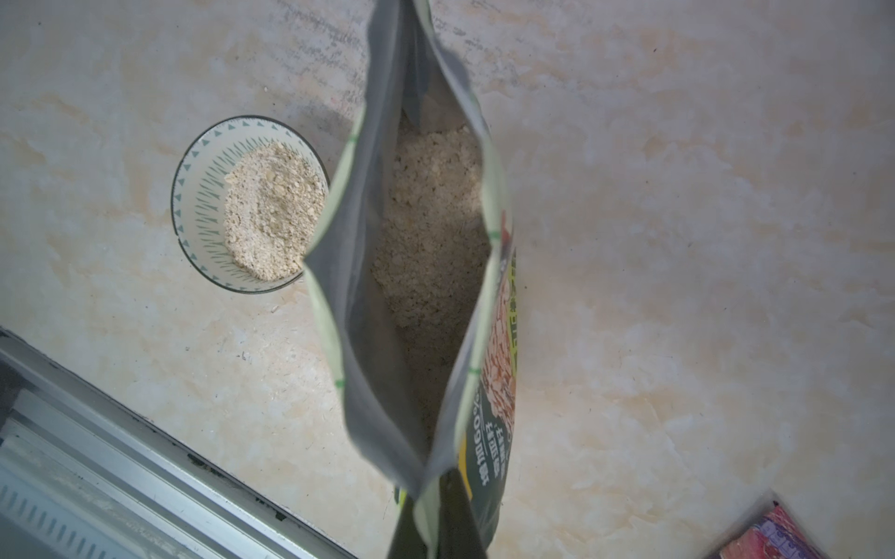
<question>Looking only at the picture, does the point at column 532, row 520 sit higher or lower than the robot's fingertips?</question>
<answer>lower</answer>
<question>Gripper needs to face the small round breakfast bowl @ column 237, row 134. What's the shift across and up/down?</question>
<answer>left by 5.9 in; up by 3.3 in</answer>
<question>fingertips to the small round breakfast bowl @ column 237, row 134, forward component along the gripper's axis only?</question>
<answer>~7.3 in</answer>
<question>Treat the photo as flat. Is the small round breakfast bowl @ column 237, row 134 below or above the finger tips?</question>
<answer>above</answer>
